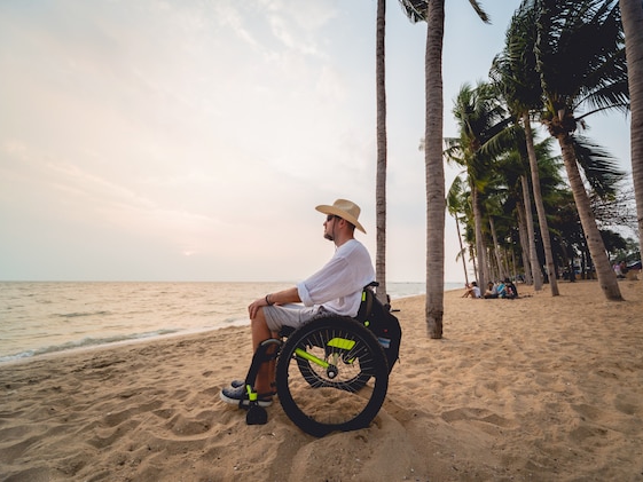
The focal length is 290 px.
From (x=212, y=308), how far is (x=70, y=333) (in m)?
8.52

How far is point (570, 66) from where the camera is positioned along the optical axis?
8253 mm

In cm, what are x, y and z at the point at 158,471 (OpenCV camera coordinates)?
(-95, 135, 176)

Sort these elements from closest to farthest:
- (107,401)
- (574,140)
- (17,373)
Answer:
(107,401), (17,373), (574,140)

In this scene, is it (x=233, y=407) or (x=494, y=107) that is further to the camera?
(x=494, y=107)

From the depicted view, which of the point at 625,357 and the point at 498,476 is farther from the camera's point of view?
the point at 625,357

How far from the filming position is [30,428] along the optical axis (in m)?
2.50

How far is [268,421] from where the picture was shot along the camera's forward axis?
2.07 metres

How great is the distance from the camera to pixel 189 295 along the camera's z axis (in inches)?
1217

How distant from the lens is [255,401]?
2094 millimetres

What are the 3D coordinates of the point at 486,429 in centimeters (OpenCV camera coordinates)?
(118, 135, 204)

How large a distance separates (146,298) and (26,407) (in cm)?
2605

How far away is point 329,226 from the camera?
248 centimetres

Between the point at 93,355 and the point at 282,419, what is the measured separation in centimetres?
576

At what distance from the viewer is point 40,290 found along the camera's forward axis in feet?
128

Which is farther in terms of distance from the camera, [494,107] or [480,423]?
[494,107]

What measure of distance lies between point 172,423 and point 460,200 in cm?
3047

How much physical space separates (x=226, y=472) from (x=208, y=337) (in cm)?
654

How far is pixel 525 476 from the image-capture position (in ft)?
5.11

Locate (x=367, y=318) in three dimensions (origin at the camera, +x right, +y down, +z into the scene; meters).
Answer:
(0.34, 0.57, 2.12)

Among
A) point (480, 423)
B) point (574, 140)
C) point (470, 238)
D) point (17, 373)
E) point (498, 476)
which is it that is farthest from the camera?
point (470, 238)

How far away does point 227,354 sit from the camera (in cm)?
541

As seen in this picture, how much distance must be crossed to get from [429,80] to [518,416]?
5.83 m
